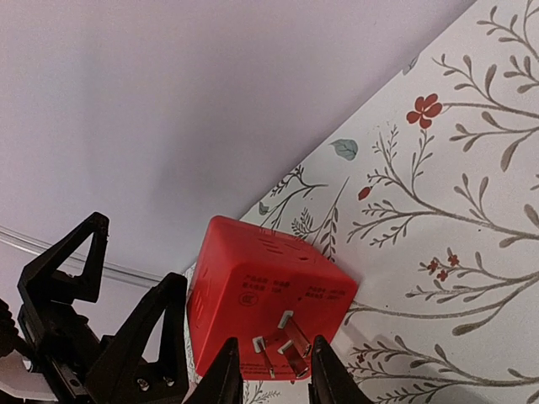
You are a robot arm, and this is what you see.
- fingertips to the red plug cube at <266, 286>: 0.02 metres
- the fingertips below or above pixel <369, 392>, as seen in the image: above
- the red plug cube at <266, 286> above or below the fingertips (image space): above
